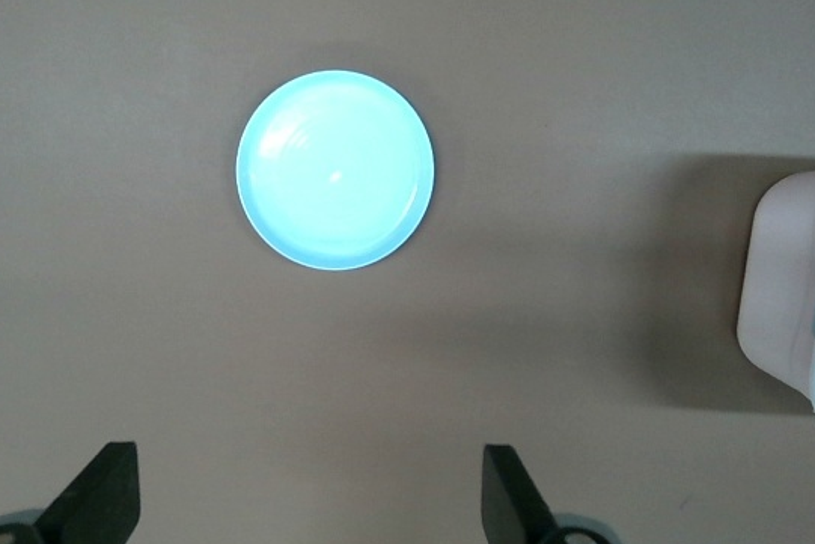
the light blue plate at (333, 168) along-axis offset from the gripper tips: 40.5 cm
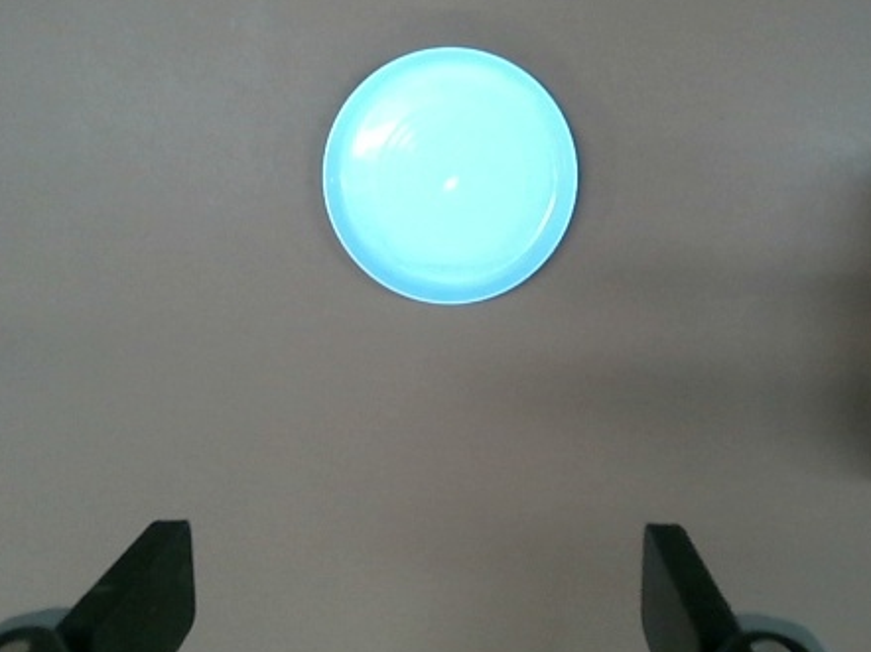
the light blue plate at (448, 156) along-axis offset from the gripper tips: 41.2 cm
